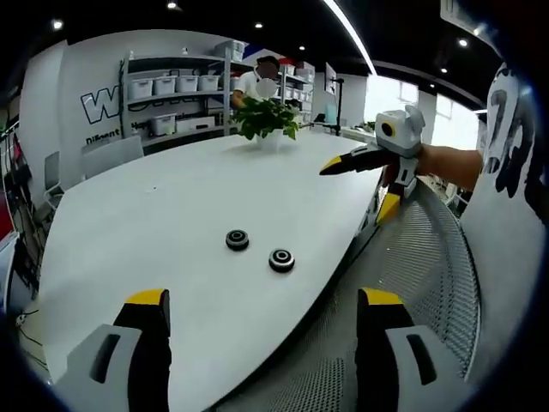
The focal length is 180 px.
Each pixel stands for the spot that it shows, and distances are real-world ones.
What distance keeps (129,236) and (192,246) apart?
0.180m

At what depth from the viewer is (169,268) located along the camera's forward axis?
0.276 metres

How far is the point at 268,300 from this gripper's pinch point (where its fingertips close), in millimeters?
150

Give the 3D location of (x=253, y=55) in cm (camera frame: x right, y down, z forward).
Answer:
(-36.9, -318.9, 275.3)

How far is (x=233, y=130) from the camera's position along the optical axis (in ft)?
8.988

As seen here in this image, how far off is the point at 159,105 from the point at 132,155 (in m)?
1.709

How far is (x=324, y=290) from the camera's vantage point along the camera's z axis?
0.916ft

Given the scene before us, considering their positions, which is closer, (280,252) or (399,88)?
(280,252)

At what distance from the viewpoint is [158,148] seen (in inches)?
86.96

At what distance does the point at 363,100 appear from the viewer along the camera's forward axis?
412.2cm

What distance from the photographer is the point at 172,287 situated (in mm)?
243

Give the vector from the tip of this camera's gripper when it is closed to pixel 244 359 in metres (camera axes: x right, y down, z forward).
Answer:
(-0.036, 0.126, 0.050)

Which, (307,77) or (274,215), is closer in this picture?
(274,215)

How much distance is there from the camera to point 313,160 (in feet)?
2.786

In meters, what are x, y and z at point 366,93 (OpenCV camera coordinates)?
(2.779, -3.361, 3.976)

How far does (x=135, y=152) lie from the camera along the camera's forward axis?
0.914 m

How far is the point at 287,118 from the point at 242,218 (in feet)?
2.265

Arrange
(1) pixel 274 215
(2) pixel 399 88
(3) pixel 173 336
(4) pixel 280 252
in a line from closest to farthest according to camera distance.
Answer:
(3) pixel 173 336
(4) pixel 280 252
(1) pixel 274 215
(2) pixel 399 88

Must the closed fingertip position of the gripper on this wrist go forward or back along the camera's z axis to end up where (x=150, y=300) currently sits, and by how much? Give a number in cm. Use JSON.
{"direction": "back", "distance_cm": 4.0}

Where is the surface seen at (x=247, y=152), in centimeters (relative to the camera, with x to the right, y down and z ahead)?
(-12.7, -30.4, 93.2)

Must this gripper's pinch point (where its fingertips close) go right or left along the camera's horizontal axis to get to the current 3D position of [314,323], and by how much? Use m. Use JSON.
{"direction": "right", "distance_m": 0.062}

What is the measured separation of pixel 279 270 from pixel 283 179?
394 mm

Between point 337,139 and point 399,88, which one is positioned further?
point 399,88

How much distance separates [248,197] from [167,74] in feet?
8.959

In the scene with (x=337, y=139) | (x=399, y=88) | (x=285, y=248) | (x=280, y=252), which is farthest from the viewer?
(x=399, y=88)

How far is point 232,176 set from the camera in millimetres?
635

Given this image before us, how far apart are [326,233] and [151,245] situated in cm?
38.0
